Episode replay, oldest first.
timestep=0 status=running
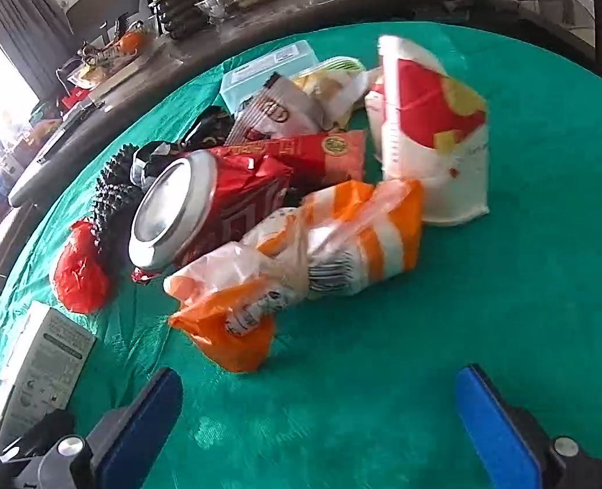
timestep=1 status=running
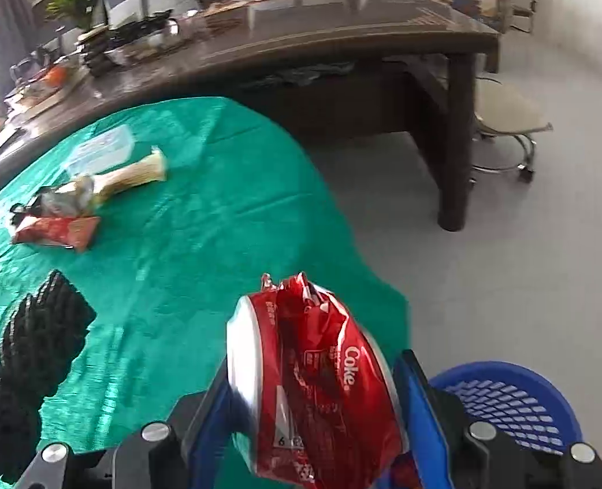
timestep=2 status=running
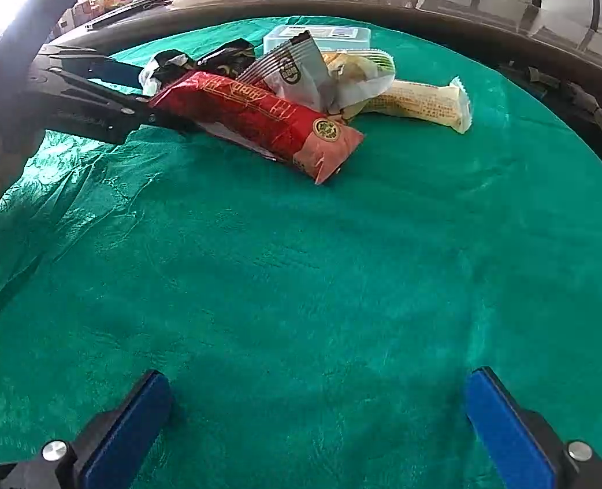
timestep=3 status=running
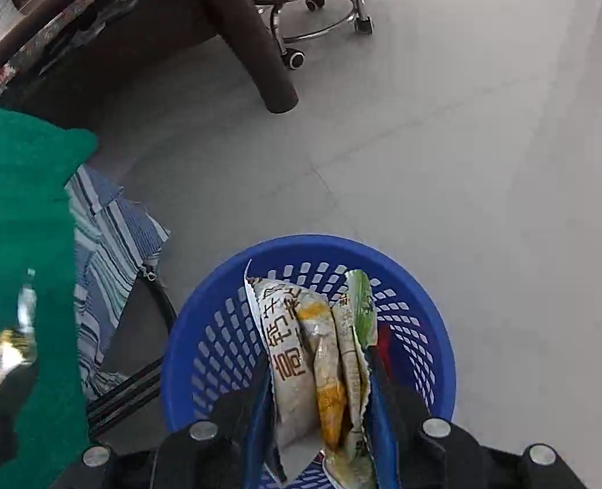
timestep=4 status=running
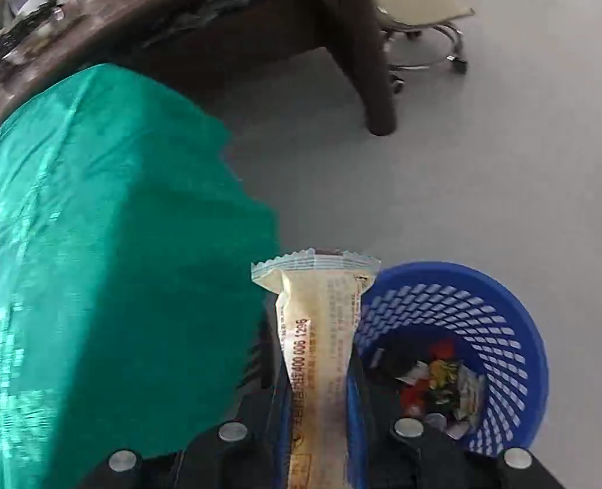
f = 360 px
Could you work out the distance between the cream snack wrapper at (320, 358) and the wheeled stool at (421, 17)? 33.1 in
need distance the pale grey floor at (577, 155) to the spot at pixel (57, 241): 38.1 in
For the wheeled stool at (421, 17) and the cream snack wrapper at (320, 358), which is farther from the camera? the wheeled stool
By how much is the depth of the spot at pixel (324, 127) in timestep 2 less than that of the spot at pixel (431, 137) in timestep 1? 24.1 in
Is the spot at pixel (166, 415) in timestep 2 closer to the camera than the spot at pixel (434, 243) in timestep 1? yes
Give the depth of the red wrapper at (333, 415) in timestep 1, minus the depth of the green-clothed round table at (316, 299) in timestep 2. -1.4 in
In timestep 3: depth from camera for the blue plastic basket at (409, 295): 10.9 in
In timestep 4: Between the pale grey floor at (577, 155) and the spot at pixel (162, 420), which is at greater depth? the pale grey floor at (577, 155)
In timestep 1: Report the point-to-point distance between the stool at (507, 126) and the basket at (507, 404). 25.9 in
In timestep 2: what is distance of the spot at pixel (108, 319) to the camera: 5.0 in
